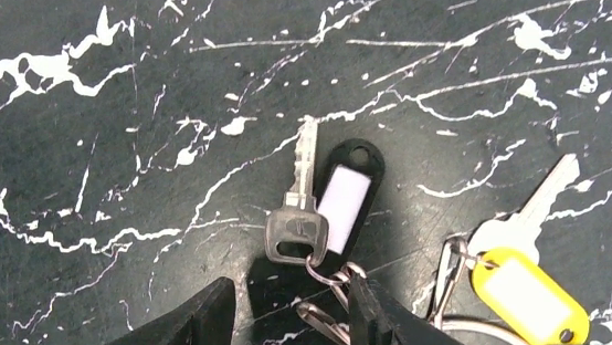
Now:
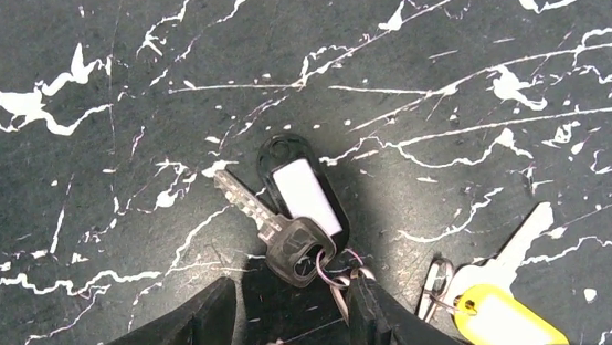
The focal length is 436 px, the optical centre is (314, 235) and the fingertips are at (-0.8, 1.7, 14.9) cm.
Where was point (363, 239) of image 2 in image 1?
[382, 194]
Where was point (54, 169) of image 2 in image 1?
[80, 129]
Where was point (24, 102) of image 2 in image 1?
[53, 64]
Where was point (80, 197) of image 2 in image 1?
[104, 156]
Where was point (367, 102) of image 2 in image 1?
[385, 55]
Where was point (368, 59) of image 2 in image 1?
[385, 12]
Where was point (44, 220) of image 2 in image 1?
[70, 179]
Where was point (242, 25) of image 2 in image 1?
out of view
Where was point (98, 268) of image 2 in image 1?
[121, 225]
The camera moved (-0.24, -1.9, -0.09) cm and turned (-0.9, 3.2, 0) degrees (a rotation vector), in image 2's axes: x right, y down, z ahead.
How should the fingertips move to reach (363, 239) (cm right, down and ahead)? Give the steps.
In image 1: (382, 194)
Lens distortion: small
With the camera's turn undone = (382, 194) rotated by (0.9, -3.2, 0) degrees = (357, 187)
Disparity in y = 187 - 239 = -52 px
Pixels from centre = 187 - 235 = -48 px
Depth = (focal length · move down - pixels from centre · move ahead) / disparity = (436 · (-1.9) - (-48) · (-0.09)) / (-52) = (-828.4 - 4.32) / (-52) = -832.72 / (-52) = 16.0 cm
Right of the camera = (x - centre x) · depth / focal length = (363 - 314) · 16.0 / 436 = 1.8 cm
Down from the camera = (y - centre y) · depth / focal length = (239 - 235) · 16.0 / 436 = 0.1 cm
From the fingertips = (right, down, depth) - fingertips = (1.8, 0.1, 16.0) - (-0.8, 1.7, 14.9) = (2.6, -1.6, 1.1) cm
Is that point where the fingertips would close? no
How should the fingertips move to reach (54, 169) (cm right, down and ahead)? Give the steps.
In image 1: (80, 129)
Lens distortion: small
With the camera's turn undone = (80, 129) rotated by (0.9, -3.2, 0) degrees = (47, 118)
Disparity in y = 118 - 169 = -51 px
Pixels from centre = 118 - 235 = -117 px
Depth = (focal length · move down - pixels from centre · move ahead) / disparity = (436 · (-1.9) - (-117) · (-0.09)) / (-51) = (-828.4 - 10.53) / (-51) = -838.93 / (-51) = 16.4 cm
Right of the camera = (x - centre x) · depth / focal length = (54 - 314) · 16.4 / 436 = -9.8 cm
Down from the camera = (y - centre y) · depth / focal length = (169 - 235) · 16.4 / 436 = -2.5 cm
From the fingertips = (right, down, depth) - fingertips = (-9.8, -2.5, 16.4) - (-0.8, 1.7, 14.9) = (-9.0, -4.2, 1.5) cm
Is that point where the fingertips would close? no
